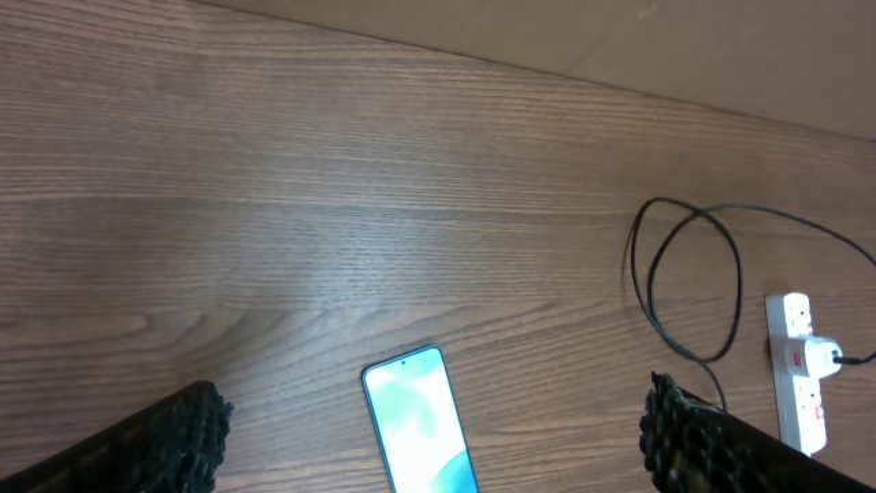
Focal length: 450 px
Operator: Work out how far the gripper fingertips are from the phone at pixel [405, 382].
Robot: 0.309 metres
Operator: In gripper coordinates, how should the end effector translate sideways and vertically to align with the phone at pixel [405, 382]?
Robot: 0.029 metres left; 0.206 metres down
